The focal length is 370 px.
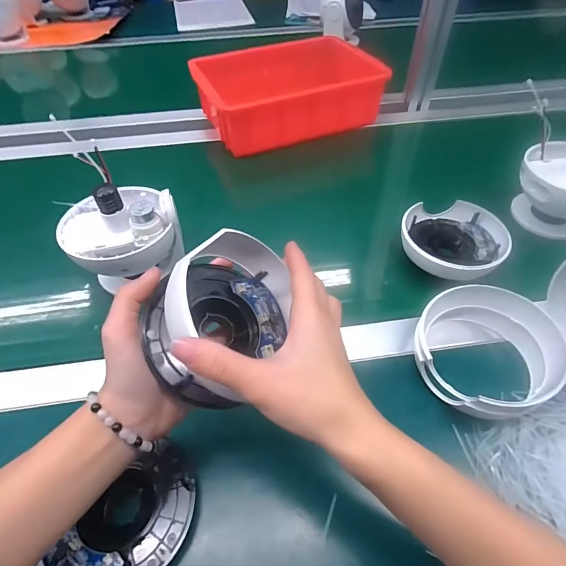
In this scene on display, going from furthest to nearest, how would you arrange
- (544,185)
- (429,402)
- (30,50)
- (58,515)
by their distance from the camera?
(30,50) → (544,185) → (429,402) → (58,515)

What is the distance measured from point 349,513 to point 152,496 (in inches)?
5.91

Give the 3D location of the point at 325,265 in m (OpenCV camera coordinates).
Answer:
(0.106, -0.044, 0.925)

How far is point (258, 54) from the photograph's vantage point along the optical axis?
65.8 cm

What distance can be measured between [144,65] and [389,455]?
1358mm

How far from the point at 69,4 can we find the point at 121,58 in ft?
0.558

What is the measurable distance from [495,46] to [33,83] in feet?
5.841

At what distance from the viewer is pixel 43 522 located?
199 mm

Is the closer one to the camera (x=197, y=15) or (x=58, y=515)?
(x=58, y=515)

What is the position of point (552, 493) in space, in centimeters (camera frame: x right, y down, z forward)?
(20.6, 16.1, 28.1)

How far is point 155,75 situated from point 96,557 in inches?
52.32

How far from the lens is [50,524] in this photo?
0.203 m

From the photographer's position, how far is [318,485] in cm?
29.0

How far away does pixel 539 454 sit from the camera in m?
0.300

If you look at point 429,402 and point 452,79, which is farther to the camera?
point 452,79

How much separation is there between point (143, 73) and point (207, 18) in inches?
11.68

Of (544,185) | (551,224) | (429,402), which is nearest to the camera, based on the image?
(429,402)

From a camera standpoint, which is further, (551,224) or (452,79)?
(452,79)

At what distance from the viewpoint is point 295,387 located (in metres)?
0.185

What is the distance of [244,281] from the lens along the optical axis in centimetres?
28.2

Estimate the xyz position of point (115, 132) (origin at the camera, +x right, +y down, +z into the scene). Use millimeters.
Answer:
(-314, -283, 693)

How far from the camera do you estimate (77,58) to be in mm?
1120

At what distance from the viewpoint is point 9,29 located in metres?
0.943
